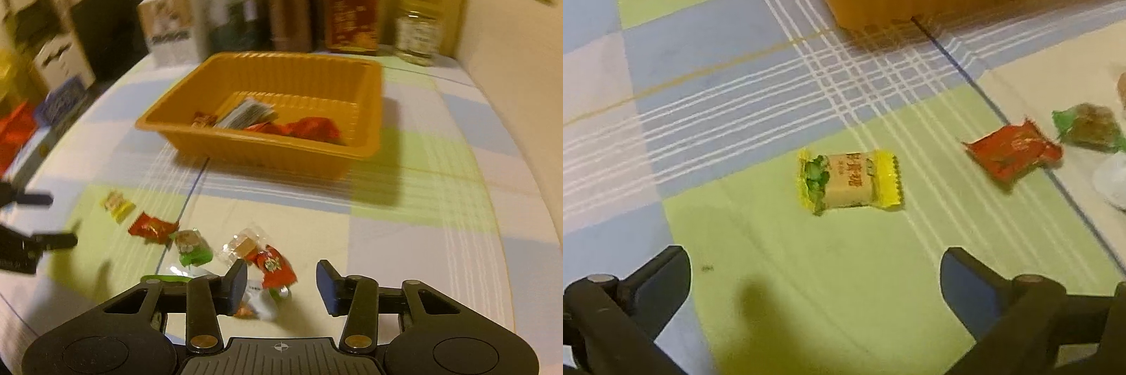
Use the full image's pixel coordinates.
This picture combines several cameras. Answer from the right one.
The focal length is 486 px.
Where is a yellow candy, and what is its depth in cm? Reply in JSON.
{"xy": [849, 180], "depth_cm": 21.5}
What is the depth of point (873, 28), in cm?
29.5
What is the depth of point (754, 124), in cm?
25.2
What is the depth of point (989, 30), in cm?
28.4
